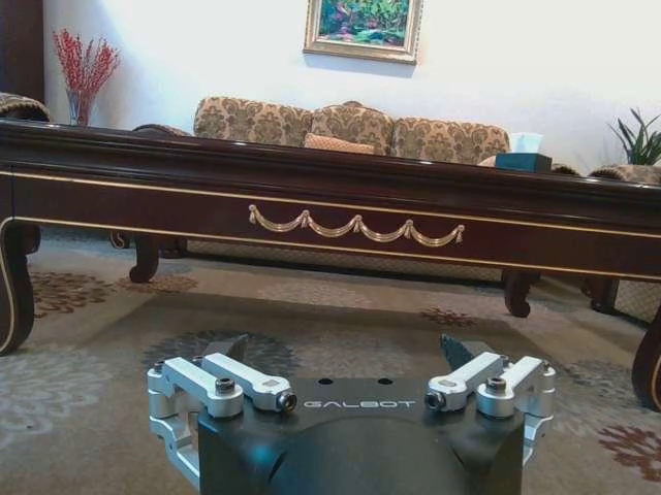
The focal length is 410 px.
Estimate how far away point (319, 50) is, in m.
2.81
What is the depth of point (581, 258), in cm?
87.0
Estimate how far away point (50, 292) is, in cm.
135.4
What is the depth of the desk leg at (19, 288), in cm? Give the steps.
Actual size ~ 27.9 cm
Opposite edges: (19, 224), (19, 345)
Size in pixels = 345 - 224 = 121 px
Depth = focal length * actual size / size in pixels = 410 * 27.9 / 121 = 94.5 cm
